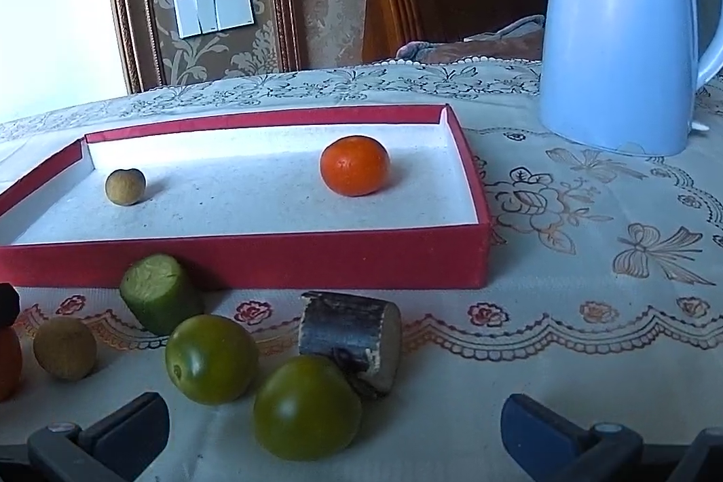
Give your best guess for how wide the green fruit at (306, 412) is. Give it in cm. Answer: Looks like 3.3 centimetres.
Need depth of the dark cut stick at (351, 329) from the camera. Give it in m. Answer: Maybe 0.170 metres.
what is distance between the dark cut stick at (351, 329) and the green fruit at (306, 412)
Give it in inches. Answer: Around 1.4 inches.
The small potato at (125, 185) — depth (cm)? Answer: Its depth is about 32.7 centimetres.
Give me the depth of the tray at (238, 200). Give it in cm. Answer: Its depth is about 32.5 centimetres.
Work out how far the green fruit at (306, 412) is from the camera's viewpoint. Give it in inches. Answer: About 5.7 inches from the camera.
